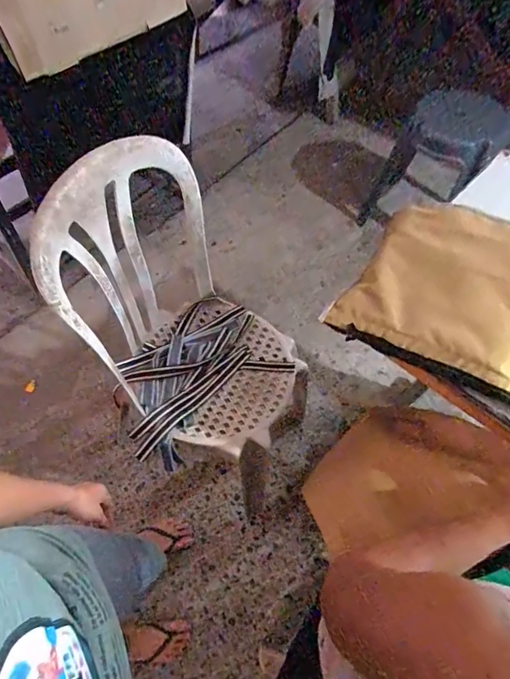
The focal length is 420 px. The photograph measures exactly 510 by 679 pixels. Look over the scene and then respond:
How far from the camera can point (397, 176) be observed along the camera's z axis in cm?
201.2

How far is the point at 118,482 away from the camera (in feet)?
4.001

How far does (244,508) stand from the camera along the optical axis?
1.231m

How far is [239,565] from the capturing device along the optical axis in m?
1.154

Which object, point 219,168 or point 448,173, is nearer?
point 448,173

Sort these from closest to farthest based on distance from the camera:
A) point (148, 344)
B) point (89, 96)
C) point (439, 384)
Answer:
point (439, 384)
point (148, 344)
point (89, 96)

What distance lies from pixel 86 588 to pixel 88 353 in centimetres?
124.0

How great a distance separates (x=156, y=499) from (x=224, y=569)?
279 millimetres

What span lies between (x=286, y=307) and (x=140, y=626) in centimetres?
117.1

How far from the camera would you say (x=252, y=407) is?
0.956 metres

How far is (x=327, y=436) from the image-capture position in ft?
4.537

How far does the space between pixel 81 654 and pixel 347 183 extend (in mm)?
2092

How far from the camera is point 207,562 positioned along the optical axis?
1.147 m

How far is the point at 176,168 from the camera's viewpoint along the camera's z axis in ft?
2.660

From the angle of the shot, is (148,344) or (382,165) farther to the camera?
(382,165)

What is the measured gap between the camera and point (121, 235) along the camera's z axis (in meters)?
0.847

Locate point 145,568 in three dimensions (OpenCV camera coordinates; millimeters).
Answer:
(-315, 654, 1099)

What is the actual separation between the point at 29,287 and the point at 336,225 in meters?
1.328

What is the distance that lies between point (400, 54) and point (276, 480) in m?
1.858

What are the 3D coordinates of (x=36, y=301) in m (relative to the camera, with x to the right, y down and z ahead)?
(-0.910, -0.152, 1.626)

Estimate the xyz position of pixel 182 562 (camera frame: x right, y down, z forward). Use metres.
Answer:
(-0.214, 0.648, 1.135)

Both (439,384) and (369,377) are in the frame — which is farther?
(369,377)

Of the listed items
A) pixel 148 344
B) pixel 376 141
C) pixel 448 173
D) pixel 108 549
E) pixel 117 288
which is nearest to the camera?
pixel 117 288
